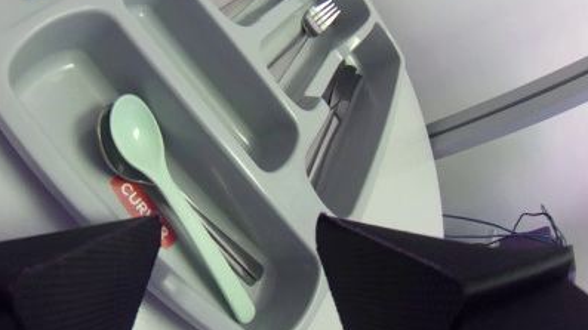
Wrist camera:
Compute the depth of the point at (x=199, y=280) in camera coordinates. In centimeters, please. Its depth is about 16.4 cm.
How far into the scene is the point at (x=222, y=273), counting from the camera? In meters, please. Around 0.169 m.
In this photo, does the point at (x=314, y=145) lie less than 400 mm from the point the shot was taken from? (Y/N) Y
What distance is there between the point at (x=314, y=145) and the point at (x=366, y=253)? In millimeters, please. Just about 192 mm.
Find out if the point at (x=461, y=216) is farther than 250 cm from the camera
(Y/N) N
